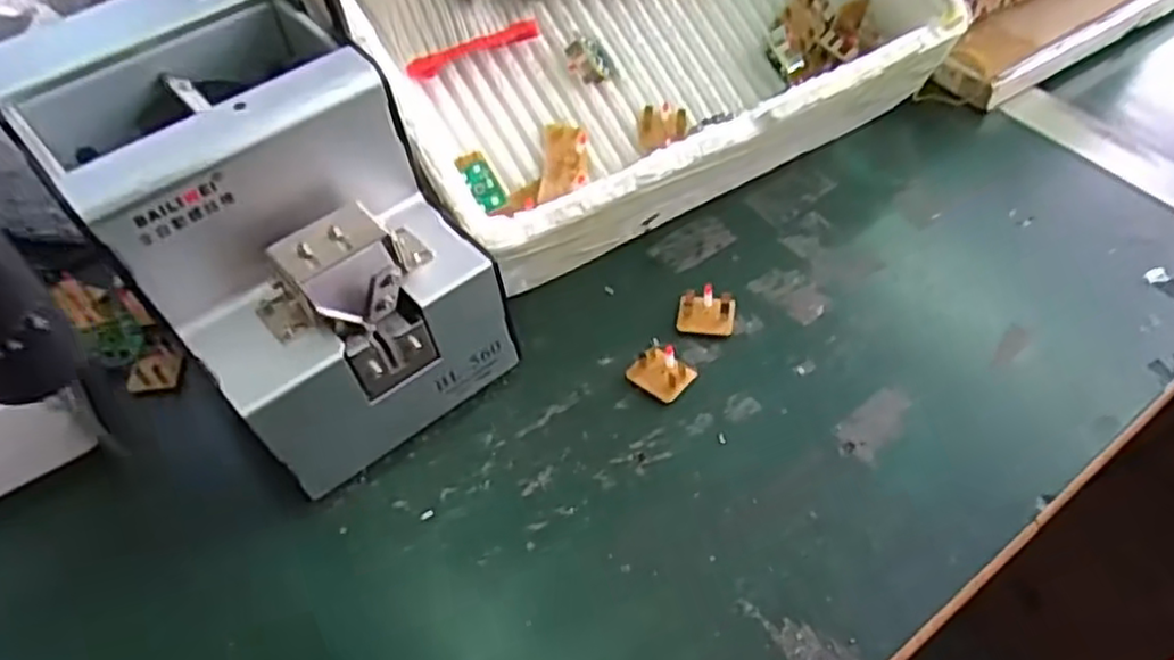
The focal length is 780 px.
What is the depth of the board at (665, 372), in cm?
40.6
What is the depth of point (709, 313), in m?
0.420
